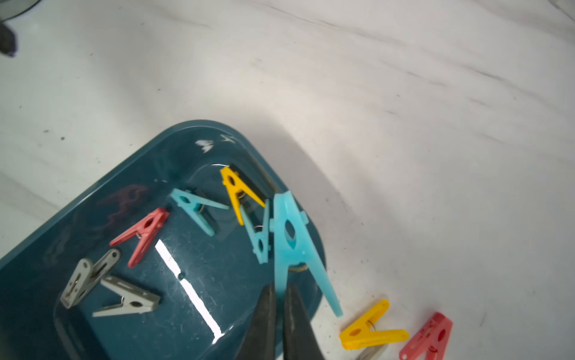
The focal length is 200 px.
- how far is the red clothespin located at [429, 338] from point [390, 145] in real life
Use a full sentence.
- Measured in 3D, the distance from point [390, 145] to the red clothespin located at [429, 338] is 17.3 cm.
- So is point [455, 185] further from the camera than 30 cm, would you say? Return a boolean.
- false
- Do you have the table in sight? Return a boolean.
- true
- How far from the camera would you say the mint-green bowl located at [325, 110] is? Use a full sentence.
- I don't see any mint-green bowl in this image.
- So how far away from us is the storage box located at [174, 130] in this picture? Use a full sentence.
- The distance from the camera to the storage box located at [174, 130] is 15.4 cm.
